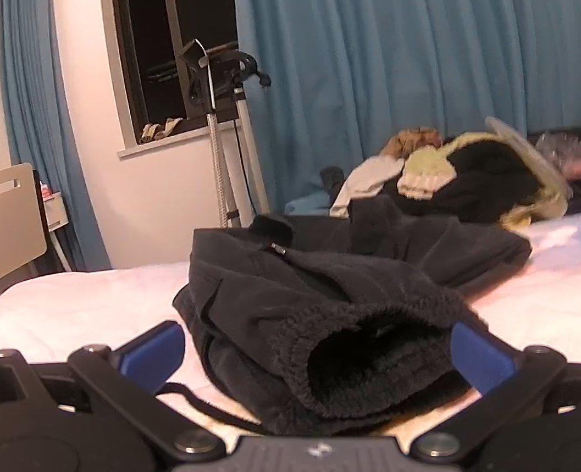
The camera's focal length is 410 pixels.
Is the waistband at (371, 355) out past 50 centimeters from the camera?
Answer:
no
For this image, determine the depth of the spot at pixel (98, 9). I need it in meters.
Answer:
1.589
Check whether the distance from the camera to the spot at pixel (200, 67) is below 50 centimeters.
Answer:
no
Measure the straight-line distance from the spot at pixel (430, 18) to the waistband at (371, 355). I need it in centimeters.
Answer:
142.0
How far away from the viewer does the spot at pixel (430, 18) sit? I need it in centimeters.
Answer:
130.4
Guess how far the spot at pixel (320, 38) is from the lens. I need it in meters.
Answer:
1.417
